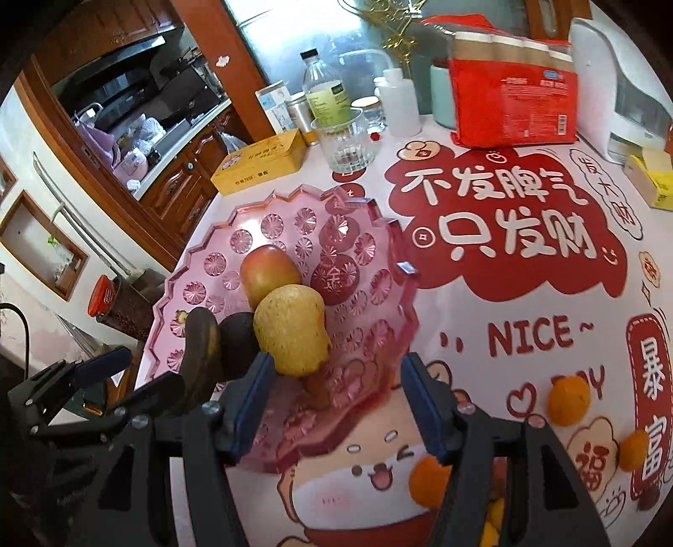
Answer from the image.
**Question:** To grasp the speckled yellow pear at (288,322), what opening width is needed (millimetres)?
**Answer:** 52 mm.

**Question:** Check which of the red package and the speckled yellow pear at (288,322) is farther from the camera.
**Answer:** The red package.

